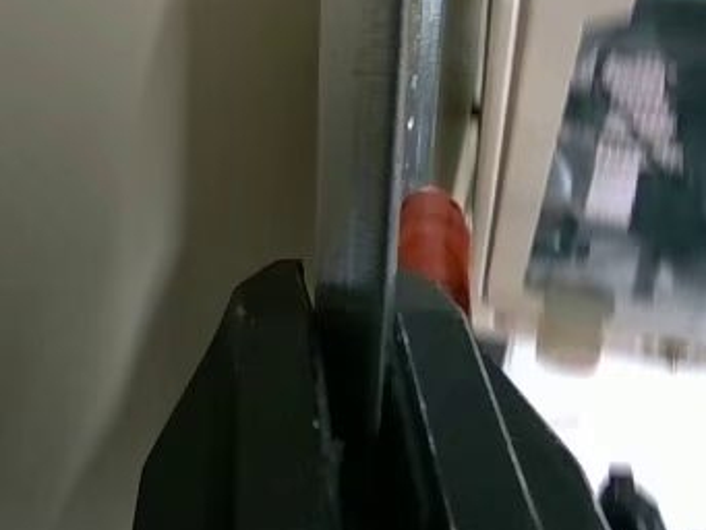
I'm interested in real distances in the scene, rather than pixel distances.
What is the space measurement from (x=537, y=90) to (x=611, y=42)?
38mm

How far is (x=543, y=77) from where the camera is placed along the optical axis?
0.323 metres

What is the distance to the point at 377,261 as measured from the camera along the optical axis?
0.067 meters

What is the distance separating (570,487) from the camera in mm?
65

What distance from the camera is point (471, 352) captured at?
7.0 cm

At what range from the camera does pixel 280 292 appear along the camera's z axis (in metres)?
0.075

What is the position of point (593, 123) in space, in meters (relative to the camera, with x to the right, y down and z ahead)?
(0.099, -0.059, 0.349)

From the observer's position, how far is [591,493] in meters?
0.065

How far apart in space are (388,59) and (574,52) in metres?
0.265

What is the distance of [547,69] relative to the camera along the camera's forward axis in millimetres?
319

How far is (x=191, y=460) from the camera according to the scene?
0.064 meters

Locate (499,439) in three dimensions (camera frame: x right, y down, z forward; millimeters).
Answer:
(11, 13, 64)

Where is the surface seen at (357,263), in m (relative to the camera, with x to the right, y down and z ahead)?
(0.000, 0.000, 0.068)

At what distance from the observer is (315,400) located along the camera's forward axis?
2.52 inches
